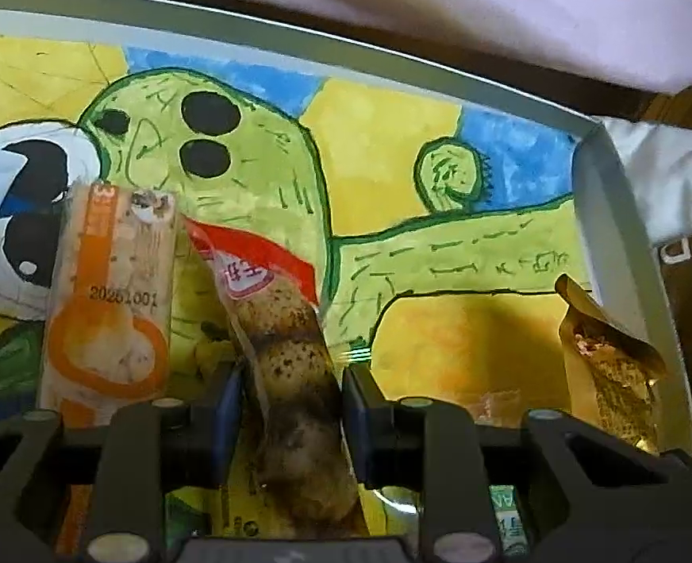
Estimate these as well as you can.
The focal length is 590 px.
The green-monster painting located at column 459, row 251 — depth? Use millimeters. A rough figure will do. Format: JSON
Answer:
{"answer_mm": 241}
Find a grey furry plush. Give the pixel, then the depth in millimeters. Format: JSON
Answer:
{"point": null, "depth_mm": null}
